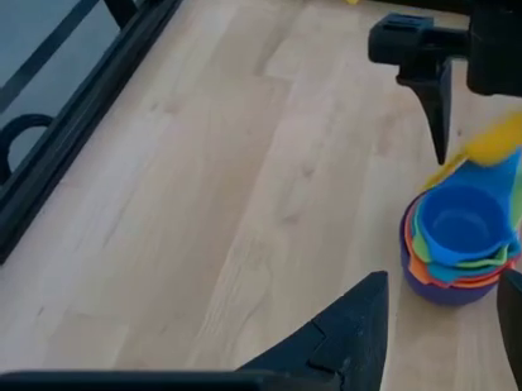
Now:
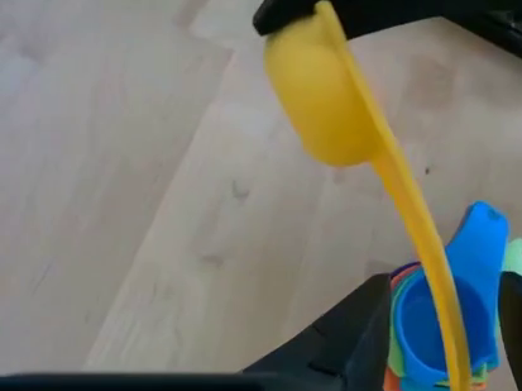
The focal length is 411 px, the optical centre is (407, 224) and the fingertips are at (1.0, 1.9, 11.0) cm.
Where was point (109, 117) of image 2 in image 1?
[215, 139]
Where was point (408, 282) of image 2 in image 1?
[425, 197]
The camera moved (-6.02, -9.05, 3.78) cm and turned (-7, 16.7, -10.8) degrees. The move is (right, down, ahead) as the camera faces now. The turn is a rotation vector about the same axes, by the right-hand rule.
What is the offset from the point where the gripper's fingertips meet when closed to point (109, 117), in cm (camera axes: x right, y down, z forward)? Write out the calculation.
Same point in image 1: (215, 139)
Lens distortion: small
Without the rotation = (215, 139) rotated by (7, -16.7, 10.8) degrees = (59, 3)
Shift in y = 3 - 117 = -114 px
Pixels from centre = 3 - 224 = -221 px
Depth = (focal length × move down - pixels from centre × move ahead) / shift = (411 × (-9.05) - (-221) × 3.78) / (-114) = (-3719.55 - (-835.38)) / (-114) = -2884.17 / (-114) = 25.3 cm
Right of the camera ≈ -18.7 cm
Down from the camera ≈ -6.7 cm
Offset = (right, down, depth) - fingertips = (-18.7, -6.7, 25.3) - (1.0, 1.9, 11.0) = (-19.7, -8.6, 14.3) cm
Would closing now pinch that exact spot? no
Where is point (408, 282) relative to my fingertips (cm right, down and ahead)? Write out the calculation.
Same point in image 1: (425, 197)
Lens distortion: small
Without the rotation = (425, 197) rotated by (7, -16.7, 10.8) degrees = (313, 137)
Shift in y = 137 - 282 = -145 px
Pixels from centre = 137 - 224 = -87 px
Depth = (focal length × move down - pixels from centre × move ahead) / shift = (411 × (-9.05) - (-87) × 3.78) / (-145) = (-3719.55 - (-328.86)) / (-145) = -3390.69 / (-145) = 23.4 cm
Right of the camera = (x - centre x) × depth / focal length = (408 - 407) × 23.4 / 411 = 0.1 cm
Down from the camera = (y - centre y) × depth / focal length = (282 - 224) × 23.4 / 411 = 3.3 cm
Offset = (right, down, depth) - fingertips = (0.1, 3.3, 23.4) - (1.0, 1.9, 11.0) = (-0.9, 1.4, 12.4) cm
Would closing now pinch that exact spot? no
